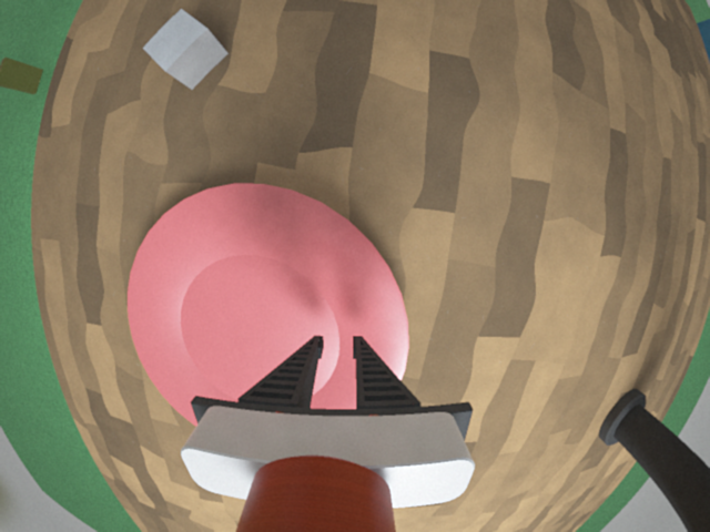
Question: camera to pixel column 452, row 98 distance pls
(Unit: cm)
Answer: Approximately 17.2 cm

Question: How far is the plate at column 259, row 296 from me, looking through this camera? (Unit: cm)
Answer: Approximately 19.3 cm

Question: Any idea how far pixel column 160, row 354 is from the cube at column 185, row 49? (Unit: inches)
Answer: Approximately 9.0 in

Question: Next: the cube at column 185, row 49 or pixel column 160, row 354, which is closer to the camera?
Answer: The cube at column 185, row 49

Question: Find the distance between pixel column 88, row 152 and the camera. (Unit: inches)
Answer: Approximately 6.6 in

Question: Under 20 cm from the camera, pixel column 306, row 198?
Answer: Yes

